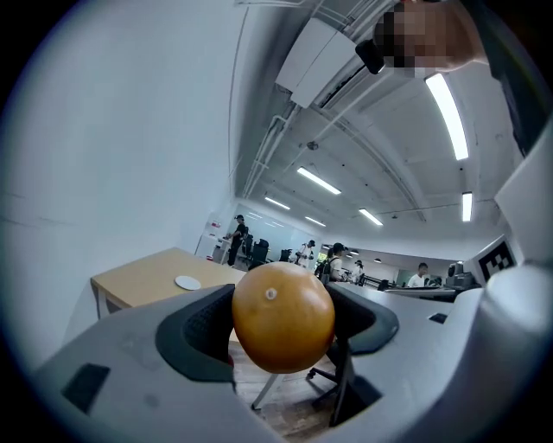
- For this photo, is the surface at (236, 247) or the surface at (381, 150) closer to the camera? Answer in JSON.
- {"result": "surface at (381, 150)"}
- What's the distance between the surface at (214, 170) and the surface at (295, 182)? Use feet. Answer in JSON.
- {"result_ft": 12.0}
- Between the surface at (355, 129) and the surface at (308, 128), which is at greater depth? Answer in JSON.
- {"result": "surface at (308, 128)"}
- Note to self: check how much farther the surface at (295, 182) is from the camera than the surface at (214, 170). Use feet. Answer in JSON.
- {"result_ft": 10.8}
- How far away does the surface at (321, 168) sit from the point where this was shot? Use feet. Answer in JSON.
- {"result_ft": 11.2}
- Please determine how far apart the surface at (308, 128) and the surface at (381, 150) are. Use feet. Answer in JSON.
- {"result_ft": 4.9}
- how far apart the surface at (236, 247) and the surface at (321, 168)
Use feet. Answer in JSON.
- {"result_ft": 11.0}
